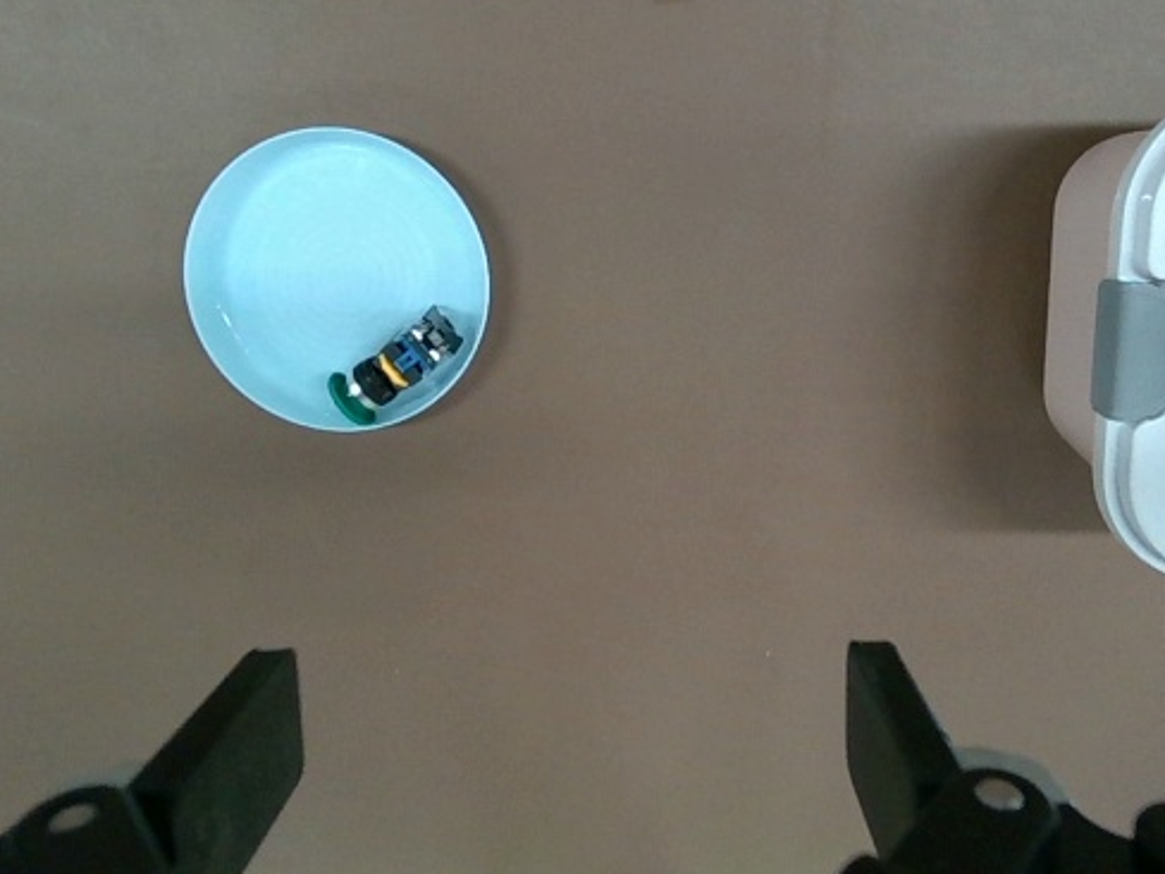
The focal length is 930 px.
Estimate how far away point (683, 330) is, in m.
0.571
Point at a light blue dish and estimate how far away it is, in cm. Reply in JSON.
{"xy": [330, 235], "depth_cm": 56.3}
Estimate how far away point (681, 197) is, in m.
0.556
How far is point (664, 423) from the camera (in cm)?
58.2
